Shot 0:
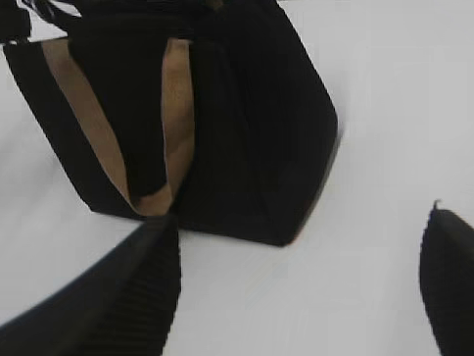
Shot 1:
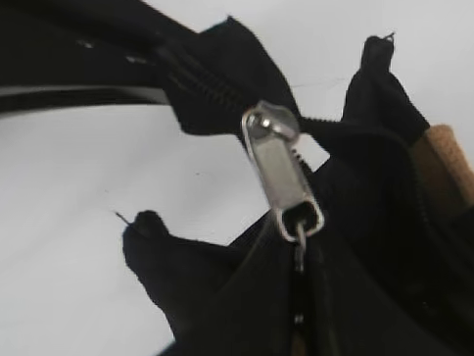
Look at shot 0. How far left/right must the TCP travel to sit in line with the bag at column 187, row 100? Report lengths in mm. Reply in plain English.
The side offset from the fingertips to the bag at column 187, row 100 works out to 80 mm to the left.
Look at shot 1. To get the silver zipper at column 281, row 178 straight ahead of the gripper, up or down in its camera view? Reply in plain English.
To be aimed dead at the silver zipper at column 281, row 178, I should move in my camera view up.
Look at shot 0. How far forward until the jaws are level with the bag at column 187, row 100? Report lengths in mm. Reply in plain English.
In the gripper's forward direction, the gap from the tips to the bag at column 187, row 100 measures 243 mm.
